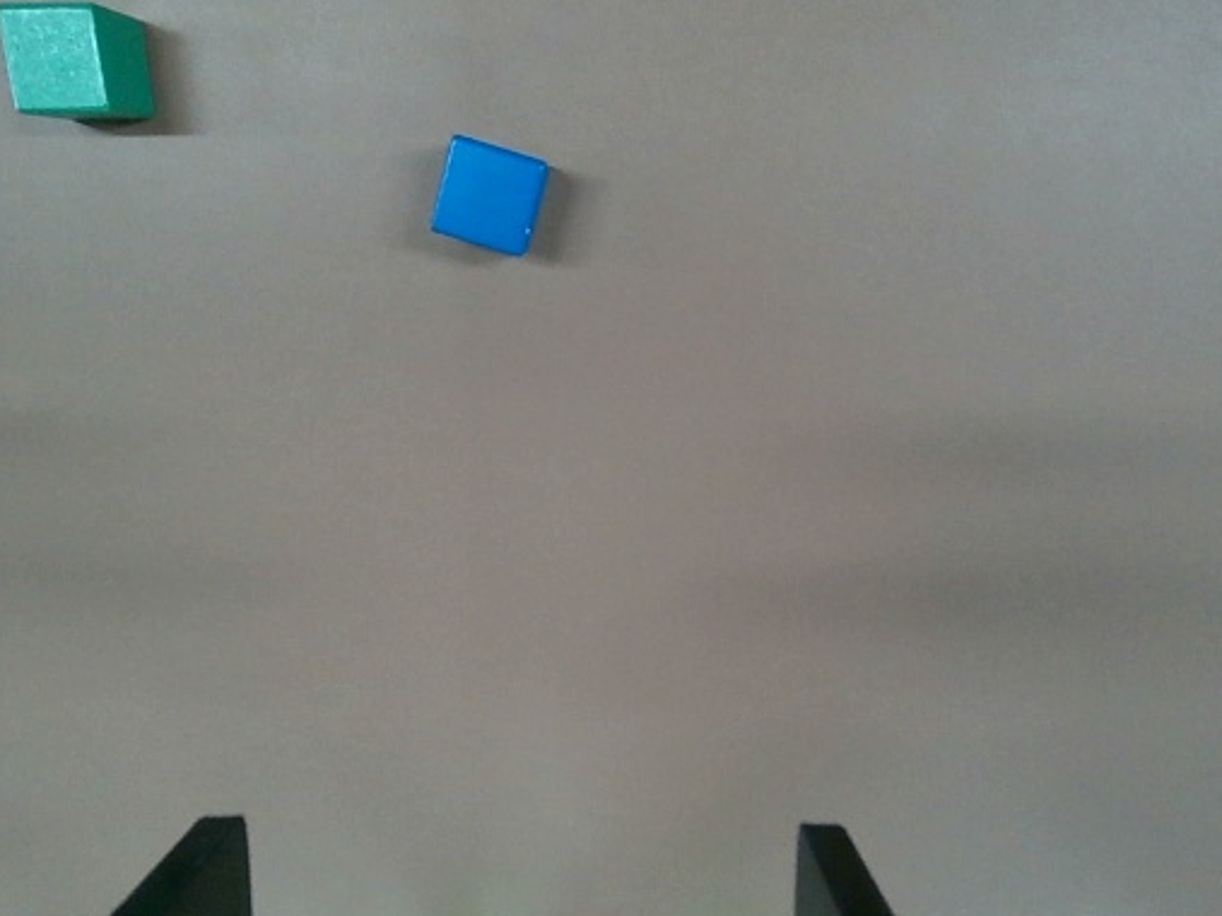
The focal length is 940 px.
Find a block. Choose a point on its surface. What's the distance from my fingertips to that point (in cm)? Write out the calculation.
Where the fingertips would meet: pixel (532, 847), depth ≈ 16.4 cm
Block: pixel (75, 56), depth ≈ 45.7 cm
Forward = object depth − fingertip depth = 45.7 − 16.4 = 29.3 cm
Right of the fingertips ≈ -24.6 cm
Down from the fingertips ≈ -28.3 cm
Straight-line distance = √(forward² + right² + down²) = √(29.3² + (-24.6)² + (-28.3)²) = 47.6 cm
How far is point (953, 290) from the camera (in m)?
0.532
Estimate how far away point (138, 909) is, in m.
0.120
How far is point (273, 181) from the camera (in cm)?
52.2
